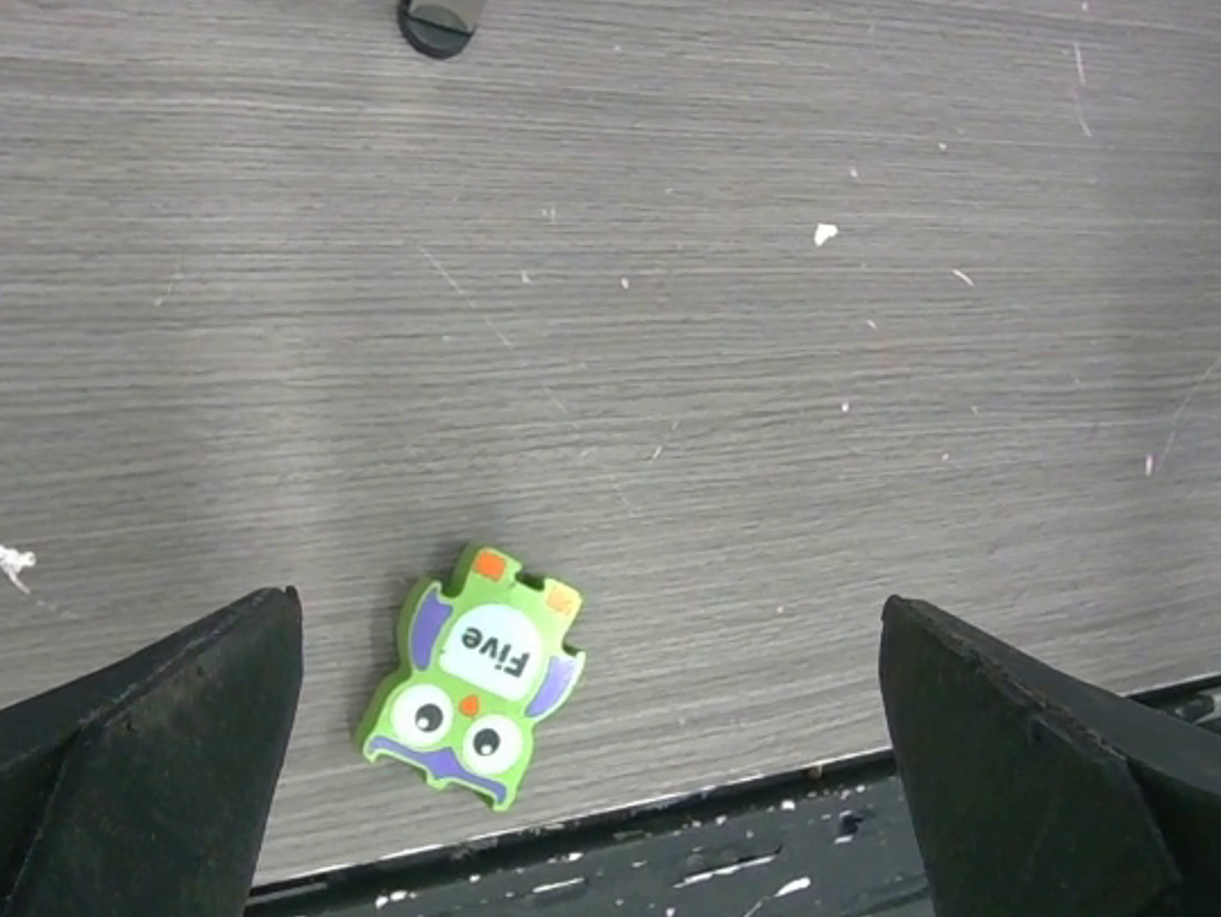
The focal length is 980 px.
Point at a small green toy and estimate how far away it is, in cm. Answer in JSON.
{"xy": [480, 682], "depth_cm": 28.5}
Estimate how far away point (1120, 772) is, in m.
0.08
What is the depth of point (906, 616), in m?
0.14
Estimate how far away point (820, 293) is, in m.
0.35
